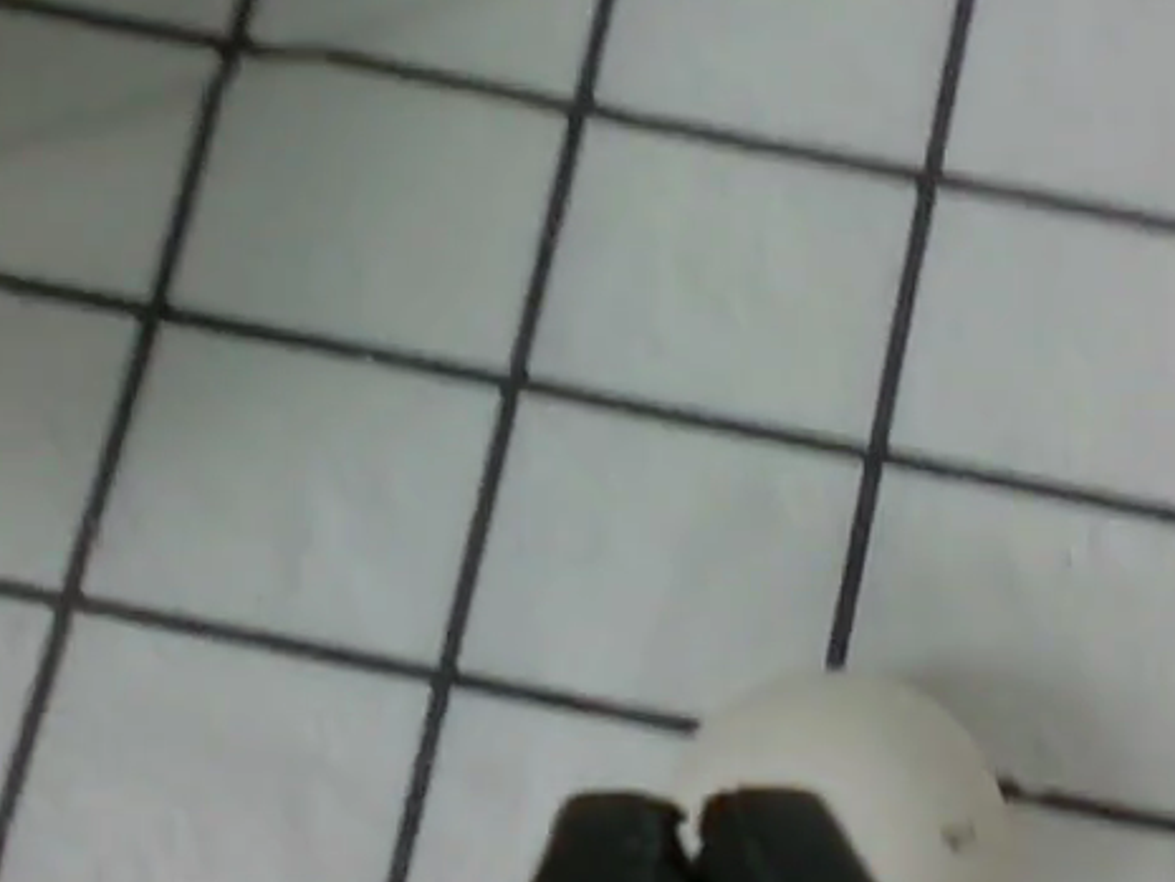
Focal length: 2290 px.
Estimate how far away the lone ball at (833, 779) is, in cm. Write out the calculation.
True size ≈ 3.4 cm
Edges: (711, 717), (1000, 864)
Size in pixels = sqrt((1000 - 711)^2 + (864 - 717)^2) = 324 px
Distance from the camera = focal length * true size / size in pixels = 2290 * 3.4 / 324 = 24.0 cm
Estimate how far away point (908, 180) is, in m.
0.243
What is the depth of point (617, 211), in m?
0.241
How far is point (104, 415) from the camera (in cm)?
24.0
